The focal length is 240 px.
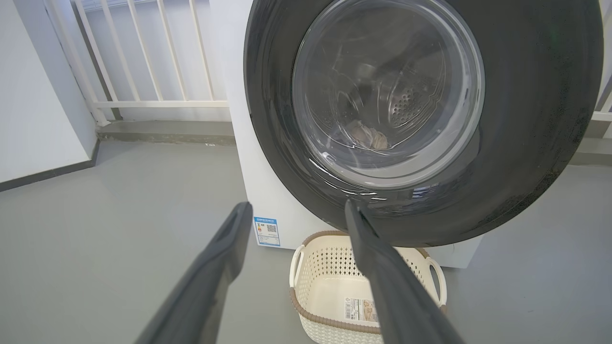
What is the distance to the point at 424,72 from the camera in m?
0.39

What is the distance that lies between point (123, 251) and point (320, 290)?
0.61 m

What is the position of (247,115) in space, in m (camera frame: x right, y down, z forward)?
(-0.114, -0.101, 0.468)

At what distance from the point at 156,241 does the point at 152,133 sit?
827mm

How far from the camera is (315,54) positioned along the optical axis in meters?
0.41

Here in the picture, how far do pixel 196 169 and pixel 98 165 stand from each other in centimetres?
58.7

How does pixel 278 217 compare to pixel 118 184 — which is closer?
pixel 278 217

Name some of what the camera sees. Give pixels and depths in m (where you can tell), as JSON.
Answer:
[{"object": "white railing", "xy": [143, 58], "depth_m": 1.167}, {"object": "door", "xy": [526, 119]}, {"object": "wall", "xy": [38, 95]}, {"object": "basket", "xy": [310, 310]}]

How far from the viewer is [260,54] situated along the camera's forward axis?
379 mm

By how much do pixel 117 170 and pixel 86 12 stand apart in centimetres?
80.4

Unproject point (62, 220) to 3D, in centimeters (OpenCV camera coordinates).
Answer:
(-89.9, 20.4, 82.6)

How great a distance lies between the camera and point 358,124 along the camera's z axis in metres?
0.46

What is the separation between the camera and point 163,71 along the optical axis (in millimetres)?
1190

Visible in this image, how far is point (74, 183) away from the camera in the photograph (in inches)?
42.29

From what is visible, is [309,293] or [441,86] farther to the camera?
[309,293]

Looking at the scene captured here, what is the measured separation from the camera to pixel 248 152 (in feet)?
1.69

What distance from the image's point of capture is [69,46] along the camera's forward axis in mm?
1165

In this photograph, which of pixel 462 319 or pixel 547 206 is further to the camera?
pixel 547 206
